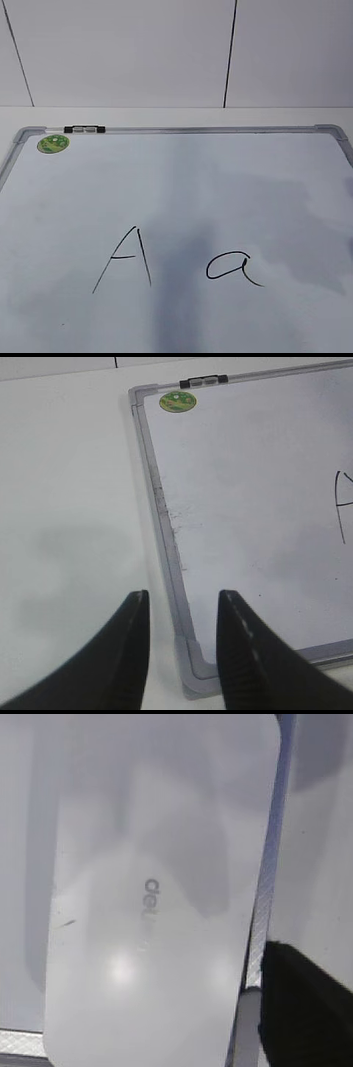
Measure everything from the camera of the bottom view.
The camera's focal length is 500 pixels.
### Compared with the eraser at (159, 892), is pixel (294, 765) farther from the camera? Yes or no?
Yes.

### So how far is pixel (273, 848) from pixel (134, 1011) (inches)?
3.0 inches.

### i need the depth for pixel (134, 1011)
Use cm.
16.0 centimetres.

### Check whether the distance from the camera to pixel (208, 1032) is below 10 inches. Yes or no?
Yes.

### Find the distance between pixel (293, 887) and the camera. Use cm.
19.1 centimetres.

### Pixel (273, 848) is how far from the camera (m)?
0.186 metres.

